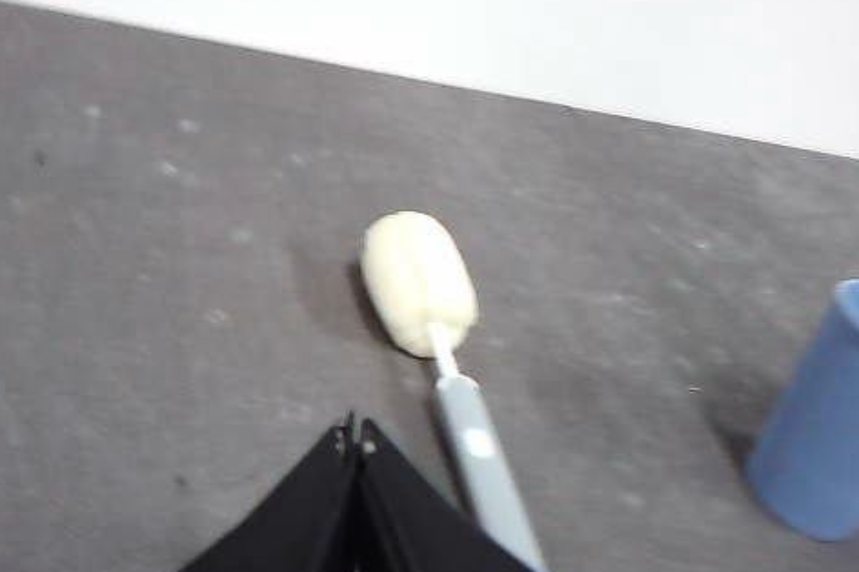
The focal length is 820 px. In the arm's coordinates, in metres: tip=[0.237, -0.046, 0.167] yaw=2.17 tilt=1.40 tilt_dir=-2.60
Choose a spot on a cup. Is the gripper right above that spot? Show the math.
Cup: at (836, 456)
Spot straight below the gripper: below the picture
Offset right in the picture ≈ 0.254 m
Offset up in the picture ≈ 0.179 m
Picture right, in the arm's axes = (cos(yaw), sin(yaw)) = (cos(2.17), sin(2.17)) = (-0.564, 0.826)
Picture up, in the arm's axes = (-sin(yaw), cos(yaw)) = (-0.826, -0.564)
Move = offset right × picture right + offset up × picture up = 0.254 × (-0.564, 0.826) + 0.179 × (-0.826, -0.564) = (-0.291, 0.109) m
Goal = tip + move = (0.237, -0.046) + (-0.291, 0.109) = (-0.054, 0.063) m
Distance to move = √((-0.291)² + 0.109²) = 0.311 m
Lined up (within 0.02 m)? 0.311 ≥ 0.02, so no
